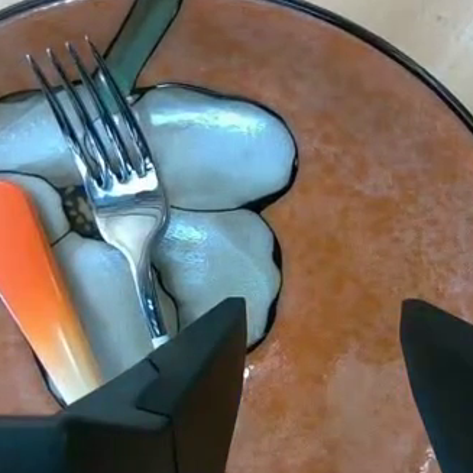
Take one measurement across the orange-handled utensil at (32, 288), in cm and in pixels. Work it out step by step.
Real size ≈ 1.9 cm
Endpoints: (4, 303), (60, 275)
Size in pixels = √((60 - 4)² + (303 - 275)²) = 63 px
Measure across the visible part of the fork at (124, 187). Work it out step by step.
Real size ≈ 2.2 cm
Endpoints: (90, 202), (156, 174)
Size in pixels = √((156 - 90)² + (202 - 174)²) = 72 px
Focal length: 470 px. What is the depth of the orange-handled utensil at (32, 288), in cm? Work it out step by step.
Depth = focal length · real size / size in pixels = 470 · 1.9 / 63 = 14.2 cm
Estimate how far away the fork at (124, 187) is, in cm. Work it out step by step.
Depth = focal length · real size / size in pixels = 470 · 2.2 / 72 = 14.4 cm
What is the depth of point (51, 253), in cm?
14.3
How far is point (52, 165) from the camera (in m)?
0.141
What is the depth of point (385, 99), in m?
0.125
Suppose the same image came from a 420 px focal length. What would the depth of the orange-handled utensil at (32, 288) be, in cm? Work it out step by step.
Depth = focal length · real size / size in pixels = 420 · 1.9 / 63 = 12.7 cm
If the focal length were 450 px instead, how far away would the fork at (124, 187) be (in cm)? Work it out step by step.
Depth = focal length · real size / size in pixels = 450 · 2.2 / 72 = 13.8 cm
